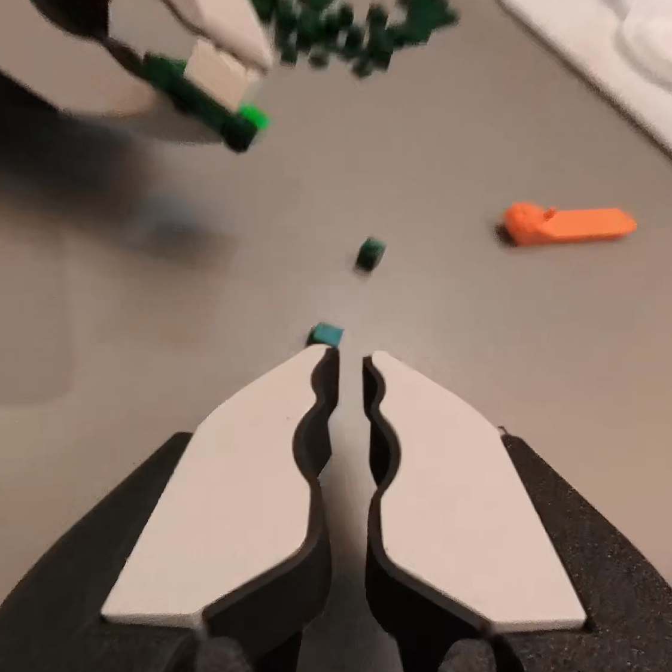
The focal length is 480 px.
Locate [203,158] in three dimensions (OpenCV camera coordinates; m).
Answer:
(-0.057, -0.075, 0.223)

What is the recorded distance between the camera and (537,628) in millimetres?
58

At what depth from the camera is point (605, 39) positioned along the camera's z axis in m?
0.342

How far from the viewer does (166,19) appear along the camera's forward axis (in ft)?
0.887

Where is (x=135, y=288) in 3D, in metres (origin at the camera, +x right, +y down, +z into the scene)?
(-0.072, -0.015, 0.182)

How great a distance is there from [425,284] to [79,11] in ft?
0.539

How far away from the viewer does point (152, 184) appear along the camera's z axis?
0.689 ft

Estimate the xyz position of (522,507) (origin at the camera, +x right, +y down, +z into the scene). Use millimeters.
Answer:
(31, 29, 76)

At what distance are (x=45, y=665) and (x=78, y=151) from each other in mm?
206

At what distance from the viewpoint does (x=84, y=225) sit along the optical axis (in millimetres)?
193

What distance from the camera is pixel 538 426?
0.587 feet

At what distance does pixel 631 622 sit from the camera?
2.27 inches

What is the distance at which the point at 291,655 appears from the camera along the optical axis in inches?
4.95

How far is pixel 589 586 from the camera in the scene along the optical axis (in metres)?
0.062
